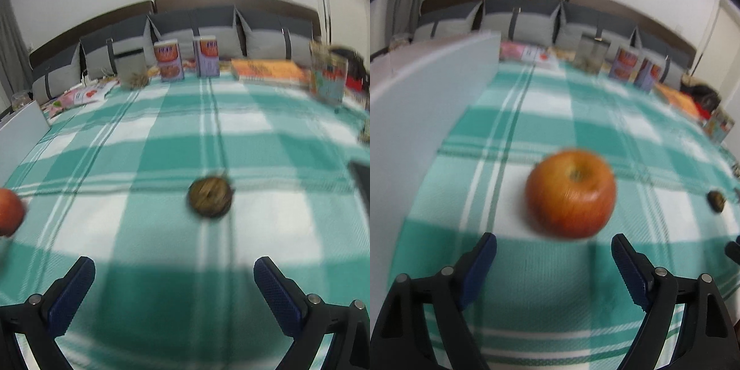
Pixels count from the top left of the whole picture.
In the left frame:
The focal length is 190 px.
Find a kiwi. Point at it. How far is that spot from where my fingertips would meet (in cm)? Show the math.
Where the fingertips would meet: at (174, 255), depth ≈ 12.9 cm
Kiwi: at (210, 200), depth ≈ 14.5 cm
Forward = object depth - fingertip depth = 14.5 - 12.9 = 1.6 cm
Right of the fingertips ≈ 2.8 cm
Down from the fingertips ≈ -3.9 cm
Distance = √(forward² + right² + down²) = √(1.6² + 2.8² + (-3.9)²) = 5.1 cm
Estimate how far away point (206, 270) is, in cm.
13.0
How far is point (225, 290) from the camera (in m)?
0.118
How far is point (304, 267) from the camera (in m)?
0.114
